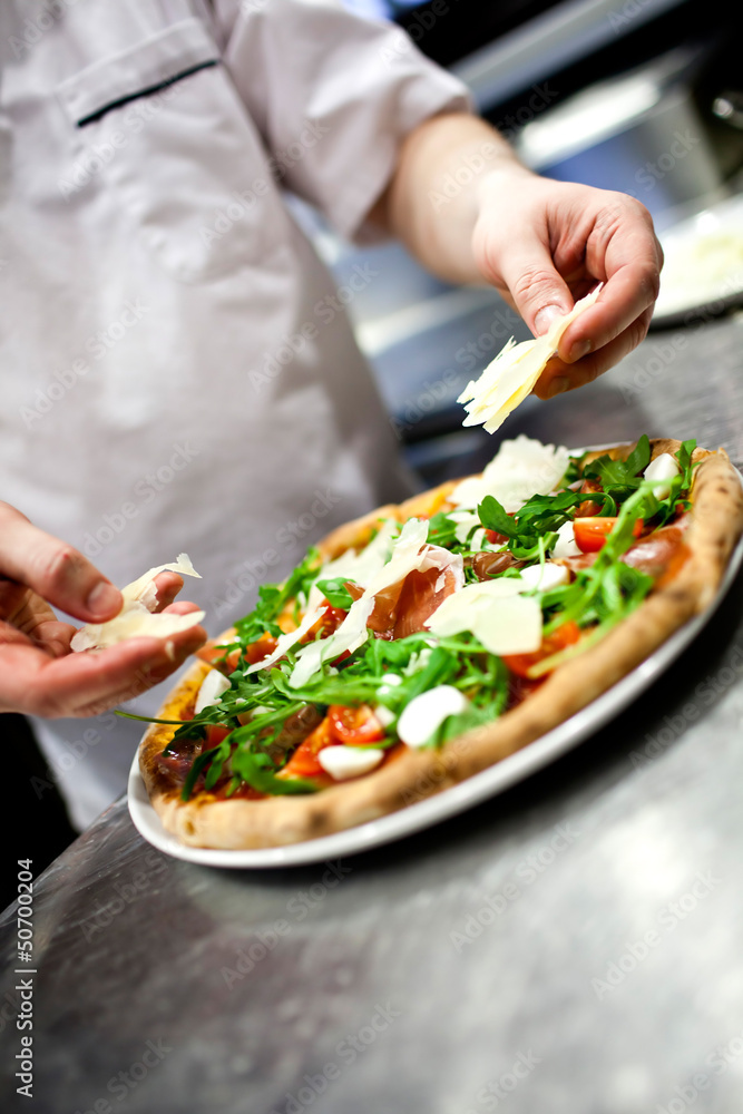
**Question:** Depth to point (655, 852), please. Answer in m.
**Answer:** 0.333 m

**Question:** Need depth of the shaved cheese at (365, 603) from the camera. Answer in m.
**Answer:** 0.454 m

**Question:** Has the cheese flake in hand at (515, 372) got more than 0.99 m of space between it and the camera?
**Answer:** No

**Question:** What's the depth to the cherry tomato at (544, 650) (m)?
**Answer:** 0.387 m

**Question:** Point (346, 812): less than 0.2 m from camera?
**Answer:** No

